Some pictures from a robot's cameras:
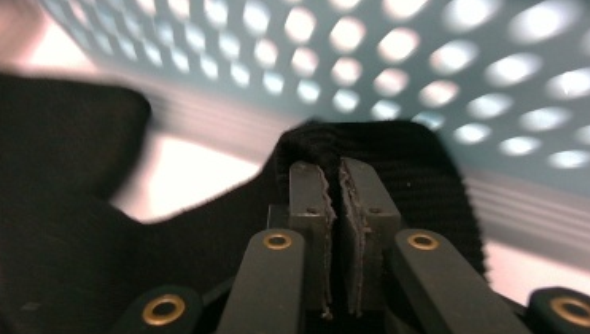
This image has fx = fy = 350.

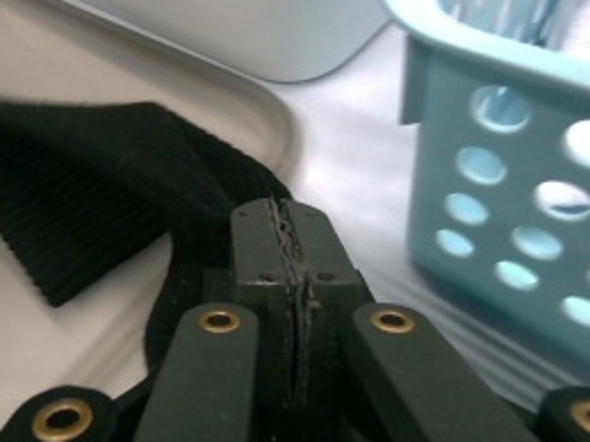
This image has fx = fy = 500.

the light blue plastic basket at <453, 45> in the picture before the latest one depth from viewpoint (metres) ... 0.088
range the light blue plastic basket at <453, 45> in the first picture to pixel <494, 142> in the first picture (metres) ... 0.043
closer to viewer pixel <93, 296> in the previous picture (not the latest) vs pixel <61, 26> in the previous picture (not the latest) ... pixel <93, 296> in the previous picture (not the latest)
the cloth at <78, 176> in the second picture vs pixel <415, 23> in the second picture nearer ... pixel <415, 23> in the second picture
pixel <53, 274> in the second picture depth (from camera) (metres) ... 0.144
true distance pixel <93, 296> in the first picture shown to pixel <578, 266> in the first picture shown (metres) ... 0.153
